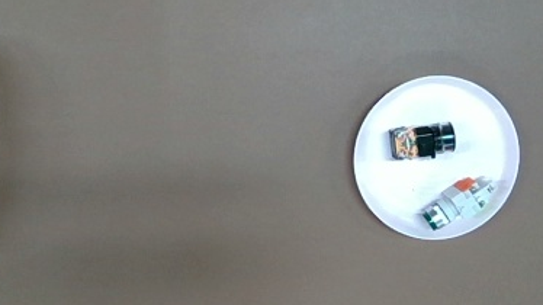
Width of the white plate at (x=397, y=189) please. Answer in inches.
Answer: 7.3 in.
